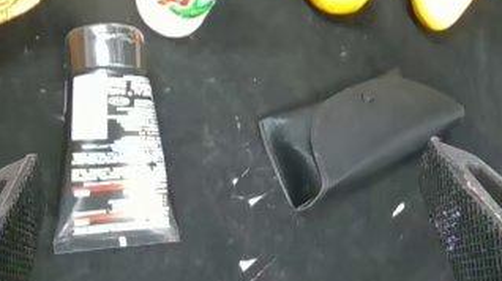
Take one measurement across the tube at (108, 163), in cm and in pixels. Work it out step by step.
True span ≈ 12.9 cm
Edge pixels: (94, 24), (117, 247)
Span in pixels = √((117 − 94)² + (247 − 24)²) = 224 px
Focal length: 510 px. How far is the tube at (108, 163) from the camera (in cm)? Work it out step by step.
Depth = focal length × true span ÷ span in pixels = 510 × 12.9 ÷ 224 = 29.4 cm
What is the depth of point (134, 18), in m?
0.358
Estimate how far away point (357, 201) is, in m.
0.383
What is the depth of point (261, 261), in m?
0.334
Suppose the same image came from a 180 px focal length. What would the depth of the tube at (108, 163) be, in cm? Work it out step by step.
Depth = focal length × true span ÷ span in pixels = 180 × 12.9 ÷ 224 = 10.4 cm
